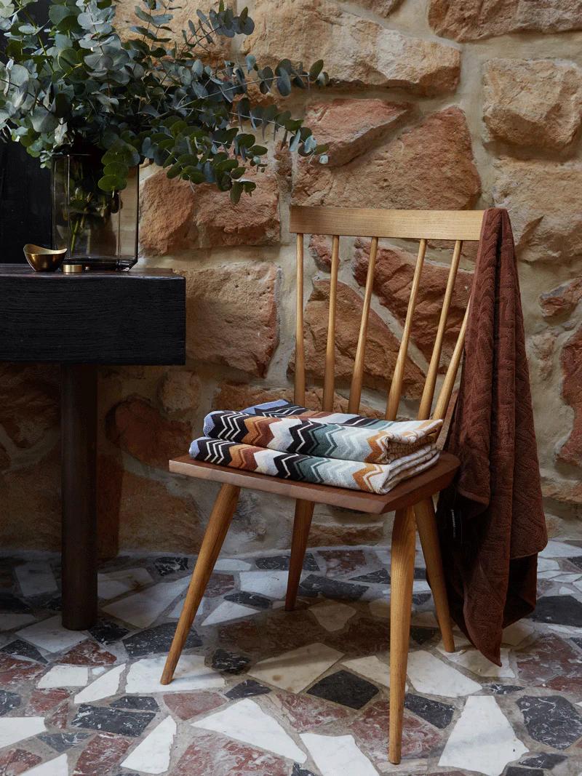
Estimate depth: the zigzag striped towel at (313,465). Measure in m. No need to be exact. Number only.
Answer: 1.8
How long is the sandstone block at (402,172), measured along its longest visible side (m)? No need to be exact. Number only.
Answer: 0.3
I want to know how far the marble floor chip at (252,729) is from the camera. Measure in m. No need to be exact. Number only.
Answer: 1.8
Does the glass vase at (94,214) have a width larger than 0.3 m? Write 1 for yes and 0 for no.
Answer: 0
